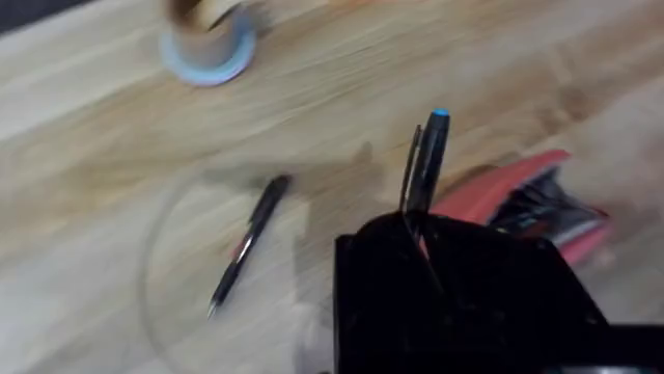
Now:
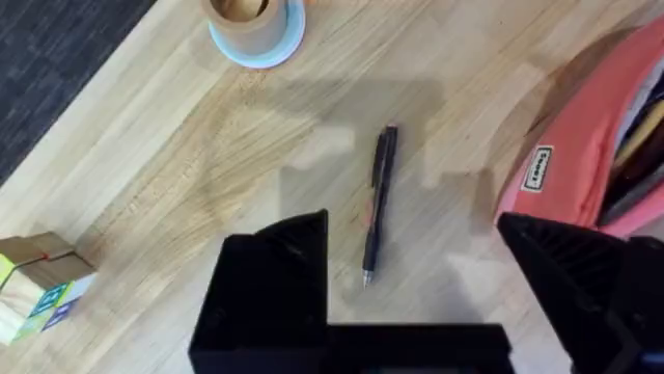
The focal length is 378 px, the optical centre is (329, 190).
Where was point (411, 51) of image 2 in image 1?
[325, 119]
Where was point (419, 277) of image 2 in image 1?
[264, 319]
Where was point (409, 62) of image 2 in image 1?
[321, 127]
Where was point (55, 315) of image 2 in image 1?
out of view
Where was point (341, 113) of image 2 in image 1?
[249, 146]
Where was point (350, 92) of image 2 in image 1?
[263, 131]
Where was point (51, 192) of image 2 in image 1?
out of view
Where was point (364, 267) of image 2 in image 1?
[215, 291]
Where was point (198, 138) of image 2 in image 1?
[107, 117]
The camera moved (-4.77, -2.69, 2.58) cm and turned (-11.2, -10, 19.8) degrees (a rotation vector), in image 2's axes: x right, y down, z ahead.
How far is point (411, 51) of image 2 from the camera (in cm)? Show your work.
Same point in image 1: (325, 119)
Lens distortion: small
Corrected for the turn = (325, 119) rotated by (11.2, 10, -19.8) degrees = (353, 33)
Disparity in x = 353 − 411 = -58 px
Pixels from centre = 353 − 329 = 24 px
Depth = (focal length × move right − pixels from centre × move ahead) ÷ disparity = (378 × (-4.77) − 24 × 2.58) ÷ (-58) = (-1803.06 − 61.92) ÷ (-58) = -1864.98 ÷ (-58) = 32.2 cm
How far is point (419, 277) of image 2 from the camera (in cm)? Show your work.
Same point in image 1: (264, 319)
Lens distortion: small
Corrected for the turn = (264, 319) rotated by (11.2, 10, -19.8) degrees = (364, 244)
Disparity in x = 364 − 419 = -55 px
Pixels from centre = 364 − 329 = 35 px
Depth = (focal length × move right − pixels from centre × move ahead) ÷ disparity = (378 × (-4.77) − 35 × 2.58) ÷ (-55) = (-1803.06 − 90.3) ÷ (-55) = -1893.36 ÷ (-55) = 34.4 cm
